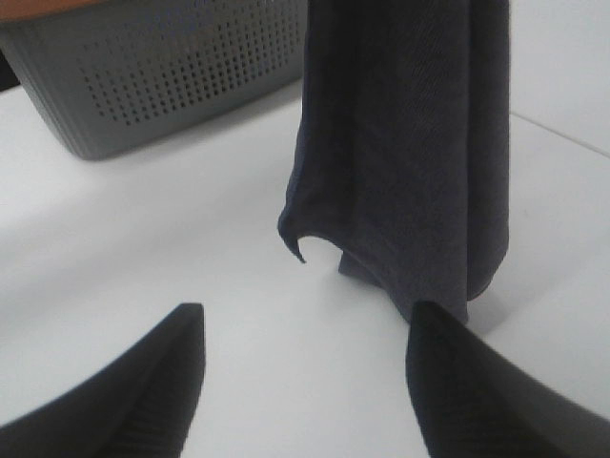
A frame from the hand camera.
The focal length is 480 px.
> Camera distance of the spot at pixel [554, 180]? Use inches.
I'd estimate 14.6 in.
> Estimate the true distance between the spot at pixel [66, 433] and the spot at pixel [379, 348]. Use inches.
approx 9.8 in
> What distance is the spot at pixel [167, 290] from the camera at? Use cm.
33.0 cm.
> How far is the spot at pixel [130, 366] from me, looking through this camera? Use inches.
It's about 3.4 in away.
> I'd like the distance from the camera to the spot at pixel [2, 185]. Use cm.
I'd say 40.0 cm.
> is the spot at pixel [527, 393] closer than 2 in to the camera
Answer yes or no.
no
